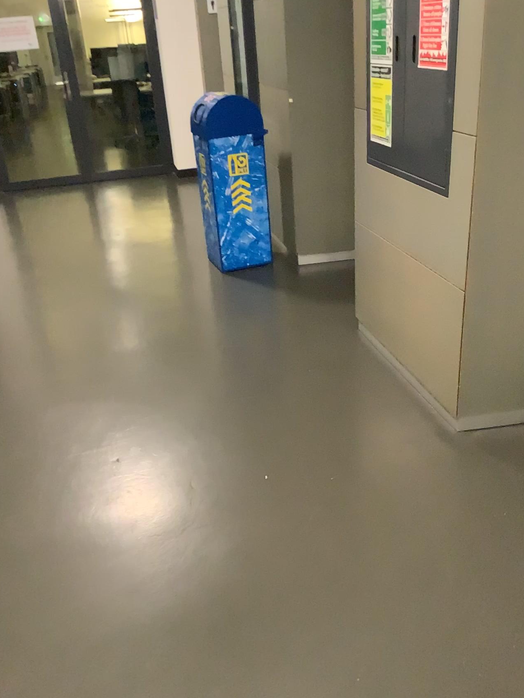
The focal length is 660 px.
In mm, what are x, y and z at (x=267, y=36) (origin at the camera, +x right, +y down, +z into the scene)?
(32, -1867, 3916)

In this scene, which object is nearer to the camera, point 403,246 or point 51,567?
point 51,567

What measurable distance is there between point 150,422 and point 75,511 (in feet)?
1.88

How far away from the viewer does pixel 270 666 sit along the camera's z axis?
1.63 metres

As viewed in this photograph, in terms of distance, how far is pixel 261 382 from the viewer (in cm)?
295

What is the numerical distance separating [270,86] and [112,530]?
3.00 m

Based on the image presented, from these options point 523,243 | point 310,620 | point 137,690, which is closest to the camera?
point 137,690

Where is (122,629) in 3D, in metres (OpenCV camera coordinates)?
(-0.38, 0.76, 1.77)

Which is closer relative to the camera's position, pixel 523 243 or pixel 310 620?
pixel 310 620

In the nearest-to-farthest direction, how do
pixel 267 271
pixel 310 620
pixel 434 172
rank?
pixel 310 620, pixel 434 172, pixel 267 271

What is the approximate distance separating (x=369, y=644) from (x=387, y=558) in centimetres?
31

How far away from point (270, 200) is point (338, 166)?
68cm

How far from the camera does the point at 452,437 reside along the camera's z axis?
2450mm

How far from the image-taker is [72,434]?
2.66 meters

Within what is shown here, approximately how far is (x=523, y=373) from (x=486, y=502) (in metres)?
0.55

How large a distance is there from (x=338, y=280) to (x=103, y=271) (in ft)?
5.39

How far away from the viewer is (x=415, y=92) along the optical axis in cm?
234

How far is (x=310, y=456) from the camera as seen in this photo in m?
2.42

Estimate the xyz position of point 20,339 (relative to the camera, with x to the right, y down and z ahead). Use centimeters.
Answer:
(-132, -5, 360)

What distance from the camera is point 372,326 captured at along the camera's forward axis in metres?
3.21

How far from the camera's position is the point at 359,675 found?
62.5 inches

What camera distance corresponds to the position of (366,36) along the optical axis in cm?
266

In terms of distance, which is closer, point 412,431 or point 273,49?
point 412,431
